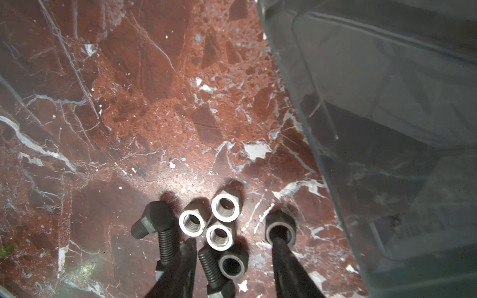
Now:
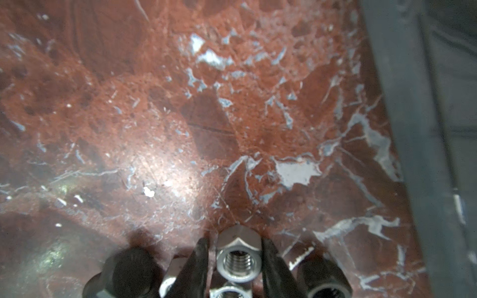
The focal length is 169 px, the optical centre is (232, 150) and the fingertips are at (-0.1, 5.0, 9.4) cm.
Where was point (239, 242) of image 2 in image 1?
[224, 192]
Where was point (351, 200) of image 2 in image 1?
[293, 168]
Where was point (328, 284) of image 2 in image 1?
[278, 222]
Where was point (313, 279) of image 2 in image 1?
[270, 220]
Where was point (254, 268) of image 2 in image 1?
[234, 212]
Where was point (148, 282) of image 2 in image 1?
[169, 222]
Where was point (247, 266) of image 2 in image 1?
[230, 212]
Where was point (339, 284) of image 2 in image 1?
[285, 222]
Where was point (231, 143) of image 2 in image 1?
[217, 134]
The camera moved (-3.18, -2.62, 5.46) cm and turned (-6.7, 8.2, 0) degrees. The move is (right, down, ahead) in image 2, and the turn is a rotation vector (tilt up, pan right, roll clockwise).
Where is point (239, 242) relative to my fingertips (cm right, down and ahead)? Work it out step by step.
Match in image 1: (224, 192)
Lens distortion: small
With the camera's turn undone = (224, 192) rotated by (6.7, -8.2, 0) degrees = (200, 172)
Shift in y = 172 - 242 = -70 px
Pixels from centre = 172 - 150 = 22 px
Depth = (focal length * move down - pixels from centre * move ahead) / shift = (169 * (-2.62) - 22 * 5.46) / (-70) = (-442.78 - 120.12) / (-70) = -562.9 / (-70) = 8.0 cm
Right of the camera ~ 0.3 cm
Down from the camera ~ 4.1 cm
From the fingertips = (right, down, depth) - fingertips = (0.3, 4.1, 8.0) - (-0.1, 5.0, 9.4) = (0.4, -0.9, -1.4) cm
Is that point where the fingertips would close? maybe
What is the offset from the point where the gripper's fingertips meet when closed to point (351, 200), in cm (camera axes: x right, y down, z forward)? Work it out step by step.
Match in image 1: (293, 168)
Lens distortion: small
With the camera's turn undone = (293, 168) rotated by (6.7, -8.2, 0) degrees = (267, 148)
Shift in x = 267 - 351 = -84 px
Pixels from centre = 267 - 232 = 35 px
Depth = (focal length * move right - pixels from centre * move ahead) / shift = (169 * (-3.18) - 35 * 5.46) / (-84) = (-537.42 - 191.1) / (-84) = -728.52 / (-84) = 8.7 cm
Right of the camera ~ 6.1 cm
Down from the camera ~ 2.4 cm
From the fingertips = (right, down, depth) - fingertips = (6.1, 2.4, 8.7) - (-0.1, 5.0, 9.4) = (6.2, -2.6, -0.7) cm
Is that point where the fingertips would close? no
